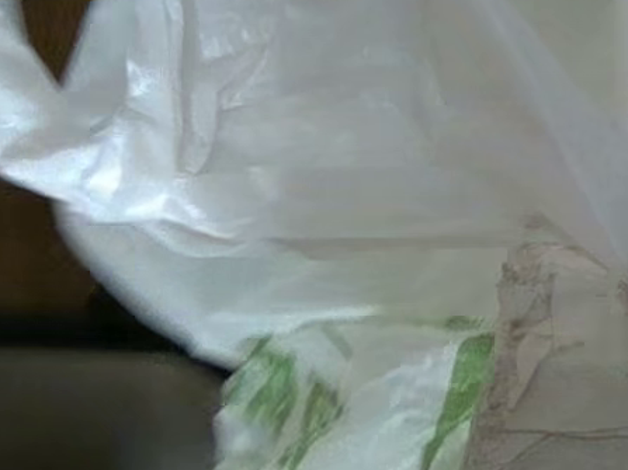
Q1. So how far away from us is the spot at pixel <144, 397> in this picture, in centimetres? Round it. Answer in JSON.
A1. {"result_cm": 50}

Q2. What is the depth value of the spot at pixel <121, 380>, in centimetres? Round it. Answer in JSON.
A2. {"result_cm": 50}

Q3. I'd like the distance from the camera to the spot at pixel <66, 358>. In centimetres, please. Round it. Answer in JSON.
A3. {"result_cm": 51}

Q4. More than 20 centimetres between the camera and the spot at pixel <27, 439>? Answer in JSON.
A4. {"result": true}

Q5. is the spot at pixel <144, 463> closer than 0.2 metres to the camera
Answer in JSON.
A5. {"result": false}

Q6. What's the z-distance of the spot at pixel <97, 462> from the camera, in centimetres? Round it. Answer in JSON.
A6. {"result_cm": 52}

